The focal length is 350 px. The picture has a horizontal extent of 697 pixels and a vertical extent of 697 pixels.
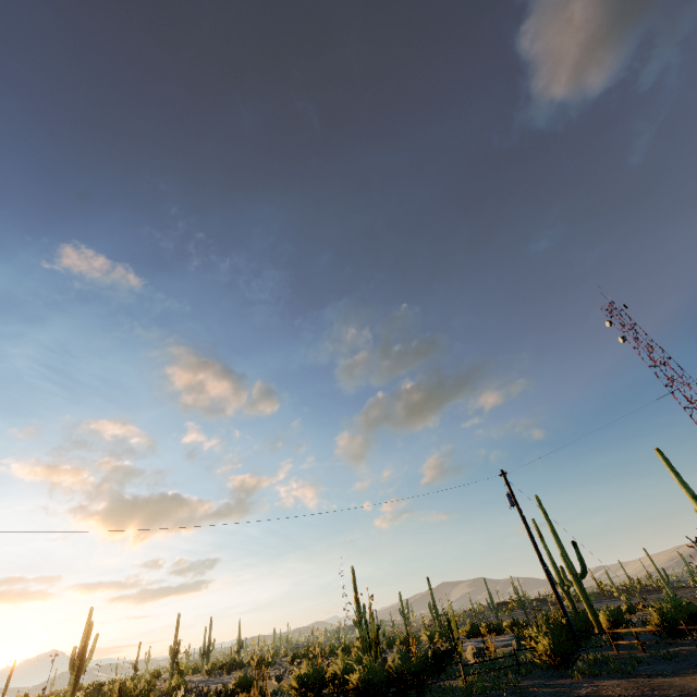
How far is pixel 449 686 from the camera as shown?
14422 millimetres

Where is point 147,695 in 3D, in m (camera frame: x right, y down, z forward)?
(-13.93, 24.04, 24.16)

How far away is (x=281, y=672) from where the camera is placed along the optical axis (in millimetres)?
35688

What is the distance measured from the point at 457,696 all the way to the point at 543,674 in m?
5.24

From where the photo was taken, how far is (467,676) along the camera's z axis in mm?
15547

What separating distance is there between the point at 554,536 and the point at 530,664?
498 inches

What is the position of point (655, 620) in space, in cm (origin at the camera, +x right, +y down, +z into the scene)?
(1542, 1367, 1753)

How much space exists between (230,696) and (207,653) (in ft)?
246

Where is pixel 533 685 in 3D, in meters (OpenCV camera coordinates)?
(6.78, 12.38, 12.80)

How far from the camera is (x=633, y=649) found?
16844 millimetres

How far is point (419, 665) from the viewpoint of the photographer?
14.2m

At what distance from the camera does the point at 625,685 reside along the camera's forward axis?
1051 cm

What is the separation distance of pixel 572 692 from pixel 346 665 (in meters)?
11.7

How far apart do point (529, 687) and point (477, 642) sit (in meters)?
34.4

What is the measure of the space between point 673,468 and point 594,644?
39.8 ft

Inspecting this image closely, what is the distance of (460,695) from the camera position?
39.4 ft

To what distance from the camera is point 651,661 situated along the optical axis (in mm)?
13531

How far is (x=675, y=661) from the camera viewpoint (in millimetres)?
12977
